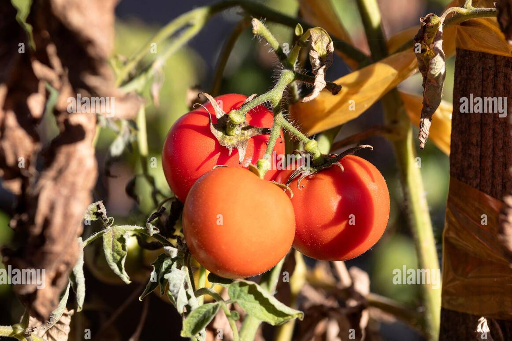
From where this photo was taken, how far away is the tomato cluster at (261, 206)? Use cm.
43.1 cm
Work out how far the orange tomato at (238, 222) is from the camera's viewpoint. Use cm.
43.0 cm
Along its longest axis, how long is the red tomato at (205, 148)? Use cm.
6.8 cm
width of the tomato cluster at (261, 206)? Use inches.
5.0 in
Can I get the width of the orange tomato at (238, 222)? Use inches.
2.4 in
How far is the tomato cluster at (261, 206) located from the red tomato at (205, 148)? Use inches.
2.3 in
